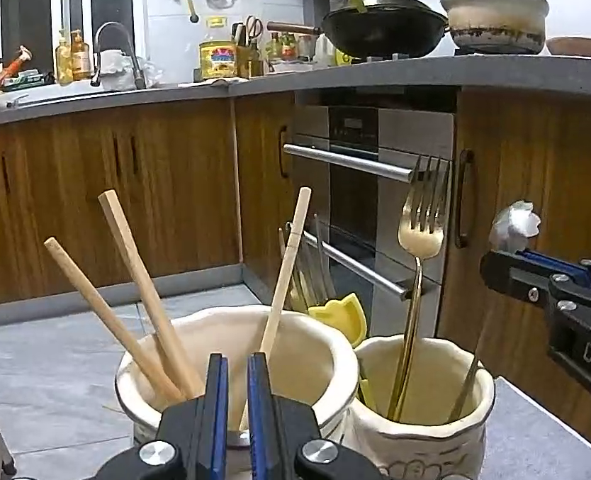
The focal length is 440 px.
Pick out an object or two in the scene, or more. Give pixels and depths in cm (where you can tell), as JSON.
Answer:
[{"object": "smaller holder", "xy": [422, 401], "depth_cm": 22.0}, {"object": "bigger holder", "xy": [239, 365]}, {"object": "oven", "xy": [367, 194], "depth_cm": 89.5}, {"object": "gold fork", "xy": [422, 222], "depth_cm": 24.9}, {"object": "worktop", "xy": [380, 75], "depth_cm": 73.8}]

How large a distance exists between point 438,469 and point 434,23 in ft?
3.75

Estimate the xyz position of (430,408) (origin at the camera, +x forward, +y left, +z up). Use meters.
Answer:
(0.217, -0.076, -0.089)

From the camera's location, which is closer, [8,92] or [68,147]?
[68,147]

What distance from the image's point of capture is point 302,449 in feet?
0.26

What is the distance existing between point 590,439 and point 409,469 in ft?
1.59

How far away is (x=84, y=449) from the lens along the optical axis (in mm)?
857

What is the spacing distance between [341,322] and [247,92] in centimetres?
128.9

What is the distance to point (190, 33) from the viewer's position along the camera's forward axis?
189.9cm

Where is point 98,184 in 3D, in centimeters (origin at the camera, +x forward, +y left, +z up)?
(140.2, 67.9, 20.0)

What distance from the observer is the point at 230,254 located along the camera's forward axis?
1.71m

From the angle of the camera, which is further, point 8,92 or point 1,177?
point 8,92

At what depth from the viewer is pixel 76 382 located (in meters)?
1.10

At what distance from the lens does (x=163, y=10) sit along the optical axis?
1.83m

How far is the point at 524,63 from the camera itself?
1.524 ft

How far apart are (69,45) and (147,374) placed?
2.10 meters

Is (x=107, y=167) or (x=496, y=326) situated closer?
(x=496, y=326)

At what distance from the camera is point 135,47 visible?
6.131ft
